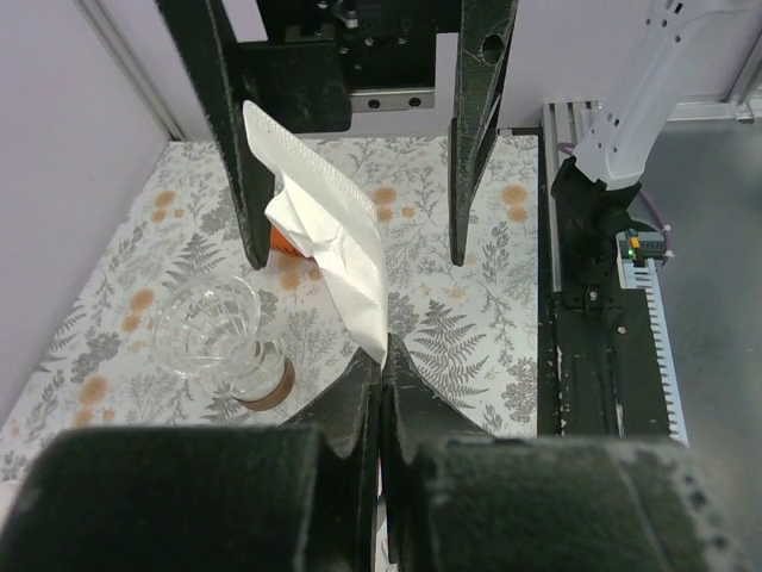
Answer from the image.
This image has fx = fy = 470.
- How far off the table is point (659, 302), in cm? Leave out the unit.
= 0.0
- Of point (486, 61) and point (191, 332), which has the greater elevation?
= point (486, 61)
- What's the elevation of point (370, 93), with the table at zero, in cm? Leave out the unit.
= 41.3
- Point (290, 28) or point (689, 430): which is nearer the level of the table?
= point (689, 430)
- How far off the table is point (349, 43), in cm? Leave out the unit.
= 43.8
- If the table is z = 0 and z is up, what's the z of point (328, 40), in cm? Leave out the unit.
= 44.4
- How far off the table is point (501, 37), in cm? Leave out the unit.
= 45.1
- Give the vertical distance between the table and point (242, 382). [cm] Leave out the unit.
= 13.5
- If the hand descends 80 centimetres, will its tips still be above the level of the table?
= No.
